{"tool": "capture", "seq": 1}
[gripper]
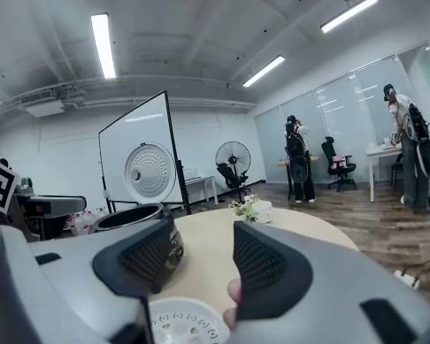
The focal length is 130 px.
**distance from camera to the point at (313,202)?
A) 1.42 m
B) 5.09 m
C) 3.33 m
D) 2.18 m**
D)

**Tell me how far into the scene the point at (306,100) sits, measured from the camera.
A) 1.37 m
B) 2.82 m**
B)

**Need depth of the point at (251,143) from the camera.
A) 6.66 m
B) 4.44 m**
B)

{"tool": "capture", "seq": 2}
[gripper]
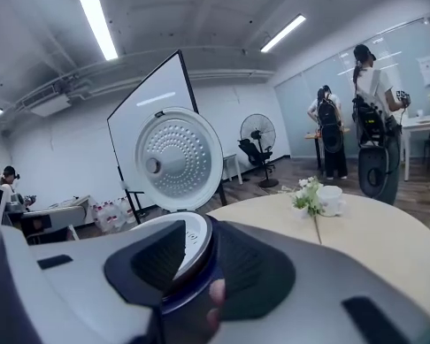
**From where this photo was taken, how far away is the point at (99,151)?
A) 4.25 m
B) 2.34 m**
B)

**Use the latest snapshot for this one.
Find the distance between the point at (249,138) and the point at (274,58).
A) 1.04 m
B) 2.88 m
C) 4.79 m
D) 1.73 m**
B)

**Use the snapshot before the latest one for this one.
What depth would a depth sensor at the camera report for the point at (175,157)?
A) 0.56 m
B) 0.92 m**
B)

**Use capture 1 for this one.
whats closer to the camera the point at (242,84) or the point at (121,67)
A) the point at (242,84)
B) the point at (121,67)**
B)

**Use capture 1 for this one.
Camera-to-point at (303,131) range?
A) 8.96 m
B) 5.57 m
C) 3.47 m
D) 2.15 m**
D)

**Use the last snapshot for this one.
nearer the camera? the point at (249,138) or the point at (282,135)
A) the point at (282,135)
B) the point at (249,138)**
B)

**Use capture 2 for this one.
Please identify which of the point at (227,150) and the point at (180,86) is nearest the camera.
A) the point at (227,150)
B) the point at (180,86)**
B)

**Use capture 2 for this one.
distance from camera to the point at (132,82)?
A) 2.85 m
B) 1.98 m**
B)

